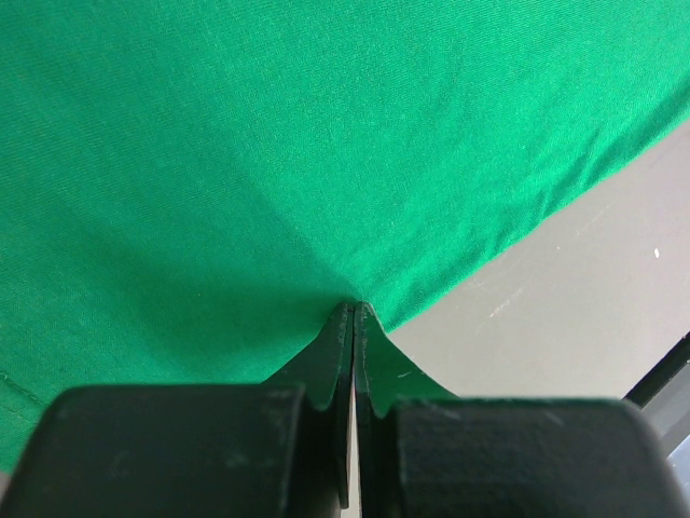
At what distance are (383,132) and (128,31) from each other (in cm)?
6.9

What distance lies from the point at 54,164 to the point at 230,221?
1.65 inches

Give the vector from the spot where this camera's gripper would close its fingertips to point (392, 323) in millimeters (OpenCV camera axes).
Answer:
(16, 6, 15)

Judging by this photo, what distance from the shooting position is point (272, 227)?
12.4 centimetres

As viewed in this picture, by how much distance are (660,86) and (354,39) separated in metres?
0.150

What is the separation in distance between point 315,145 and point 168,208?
4.3 cm

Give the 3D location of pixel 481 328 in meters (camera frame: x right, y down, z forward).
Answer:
(0.060, 0.032, 0.194)

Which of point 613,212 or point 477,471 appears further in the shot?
point 613,212

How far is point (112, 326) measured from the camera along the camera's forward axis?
4.57 inches

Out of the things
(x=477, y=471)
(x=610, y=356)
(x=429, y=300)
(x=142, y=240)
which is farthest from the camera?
(x=610, y=356)

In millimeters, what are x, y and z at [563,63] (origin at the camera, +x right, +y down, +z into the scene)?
(76, -70, 149)

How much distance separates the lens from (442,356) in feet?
0.620

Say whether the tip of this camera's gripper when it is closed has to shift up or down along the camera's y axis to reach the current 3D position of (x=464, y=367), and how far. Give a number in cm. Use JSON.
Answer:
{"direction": "down", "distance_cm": 3.2}

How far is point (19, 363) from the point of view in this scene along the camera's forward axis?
0.109 meters

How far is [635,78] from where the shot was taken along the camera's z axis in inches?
6.70

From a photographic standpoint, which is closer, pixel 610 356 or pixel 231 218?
pixel 231 218

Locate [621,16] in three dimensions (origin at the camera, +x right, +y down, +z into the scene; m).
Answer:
(0.100, -0.089, 0.153)

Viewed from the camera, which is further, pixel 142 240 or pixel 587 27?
pixel 587 27

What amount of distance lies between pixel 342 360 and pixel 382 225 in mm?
60

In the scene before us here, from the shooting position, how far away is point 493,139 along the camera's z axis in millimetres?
148

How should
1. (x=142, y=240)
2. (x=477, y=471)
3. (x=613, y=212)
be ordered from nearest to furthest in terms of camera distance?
(x=477, y=471) < (x=142, y=240) < (x=613, y=212)

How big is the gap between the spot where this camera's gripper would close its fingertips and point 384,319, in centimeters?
1.7

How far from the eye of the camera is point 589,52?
6.01 inches

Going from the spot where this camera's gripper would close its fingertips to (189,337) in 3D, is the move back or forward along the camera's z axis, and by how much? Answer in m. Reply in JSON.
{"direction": "back", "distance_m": 0.021}

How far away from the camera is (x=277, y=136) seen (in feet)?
0.370

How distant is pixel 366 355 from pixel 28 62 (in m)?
0.093

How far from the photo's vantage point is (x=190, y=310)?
0.124 metres
